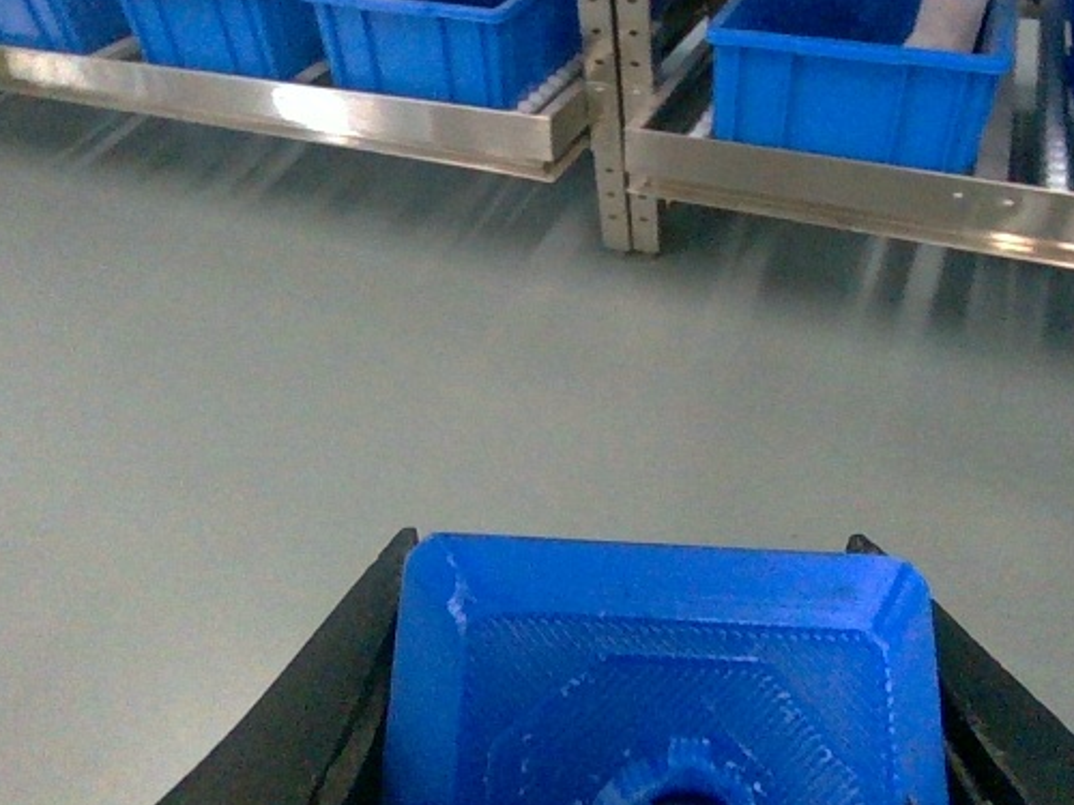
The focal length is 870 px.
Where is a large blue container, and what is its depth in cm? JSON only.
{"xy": [596, 690], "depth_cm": 6.5}
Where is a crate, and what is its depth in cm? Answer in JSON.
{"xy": [462, 13], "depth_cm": 120.7}
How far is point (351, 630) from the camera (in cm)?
7.5
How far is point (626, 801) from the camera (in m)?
0.064
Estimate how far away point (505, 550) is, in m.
0.073
